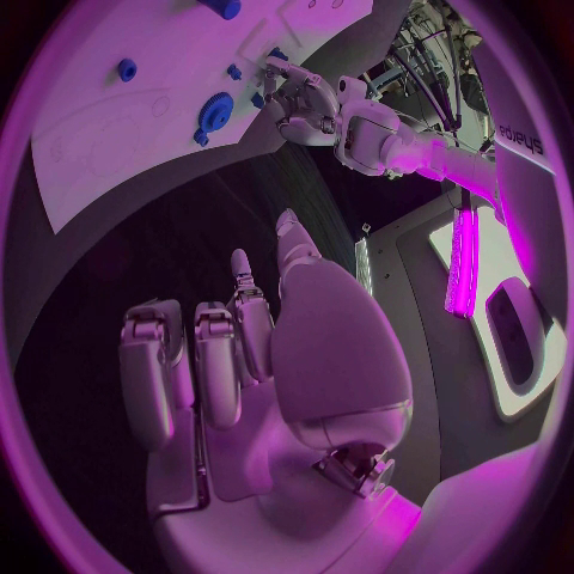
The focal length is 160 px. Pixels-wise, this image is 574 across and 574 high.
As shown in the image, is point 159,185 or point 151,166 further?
point 159,185

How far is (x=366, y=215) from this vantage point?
262.2cm

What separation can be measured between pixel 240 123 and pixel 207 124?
12.7 centimetres

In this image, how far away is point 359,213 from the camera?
264.1cm

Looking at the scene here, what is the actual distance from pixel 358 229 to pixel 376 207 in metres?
0.474

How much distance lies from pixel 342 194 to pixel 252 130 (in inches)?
105.46

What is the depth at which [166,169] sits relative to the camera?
0.696ft

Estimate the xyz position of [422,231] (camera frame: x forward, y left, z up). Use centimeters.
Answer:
(184.6, -211.7, 67.1)

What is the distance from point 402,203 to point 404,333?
207.3 centimetres

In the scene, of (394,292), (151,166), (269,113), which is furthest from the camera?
(394,292)

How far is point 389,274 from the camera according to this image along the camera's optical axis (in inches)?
74.96

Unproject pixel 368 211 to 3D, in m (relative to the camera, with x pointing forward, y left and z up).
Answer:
(2.573, -1.564, 1.104)

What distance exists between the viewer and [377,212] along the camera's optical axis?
2530 mm

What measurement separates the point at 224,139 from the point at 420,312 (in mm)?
1920

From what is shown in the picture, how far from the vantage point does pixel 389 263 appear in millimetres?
2010

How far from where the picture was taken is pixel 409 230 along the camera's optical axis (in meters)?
2.065

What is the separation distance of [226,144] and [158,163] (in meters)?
0.183

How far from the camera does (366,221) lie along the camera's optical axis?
267.4 centimetres

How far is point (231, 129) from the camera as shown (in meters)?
0.270

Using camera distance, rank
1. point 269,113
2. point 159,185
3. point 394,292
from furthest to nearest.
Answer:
point 394,292 → point 269,113 → point 159,185

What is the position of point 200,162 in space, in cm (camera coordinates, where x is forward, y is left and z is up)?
(28.9, 18.4, 22.1)

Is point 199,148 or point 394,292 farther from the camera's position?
point 394,292

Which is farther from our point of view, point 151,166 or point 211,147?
point 211,147
